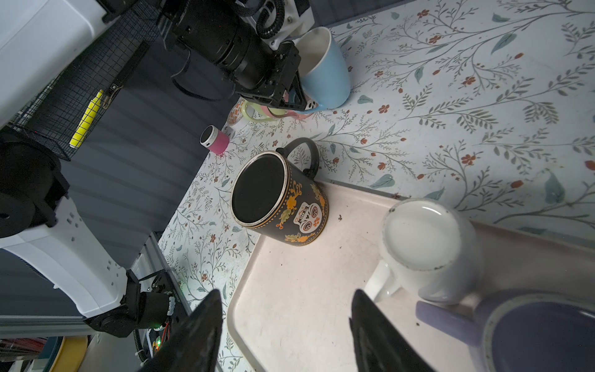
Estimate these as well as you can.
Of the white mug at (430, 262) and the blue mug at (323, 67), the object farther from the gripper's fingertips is the blue mug.
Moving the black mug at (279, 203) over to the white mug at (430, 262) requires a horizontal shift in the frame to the right.
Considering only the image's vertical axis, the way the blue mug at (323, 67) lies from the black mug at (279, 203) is up.
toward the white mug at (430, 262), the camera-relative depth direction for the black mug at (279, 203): closer
